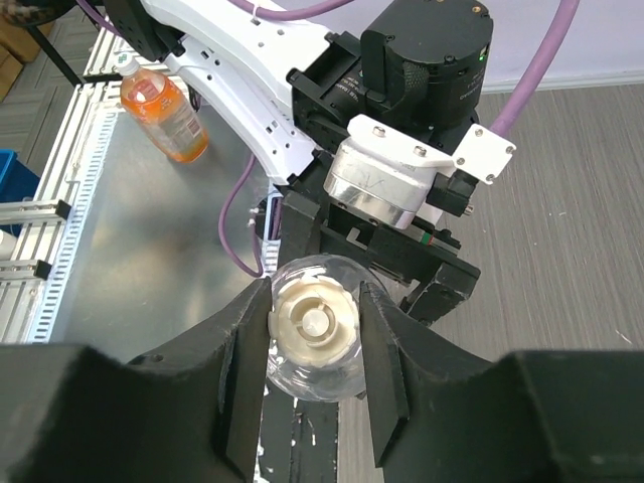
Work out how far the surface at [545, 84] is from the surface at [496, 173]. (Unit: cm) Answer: 67
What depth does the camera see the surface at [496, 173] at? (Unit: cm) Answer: 16
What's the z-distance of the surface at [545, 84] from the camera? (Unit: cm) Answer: 69
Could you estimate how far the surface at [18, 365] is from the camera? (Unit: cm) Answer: 3
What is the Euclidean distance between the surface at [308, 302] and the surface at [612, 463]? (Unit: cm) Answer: 11
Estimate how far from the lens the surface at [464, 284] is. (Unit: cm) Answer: 21
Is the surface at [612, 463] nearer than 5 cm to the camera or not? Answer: yep
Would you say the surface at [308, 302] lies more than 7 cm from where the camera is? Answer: yep
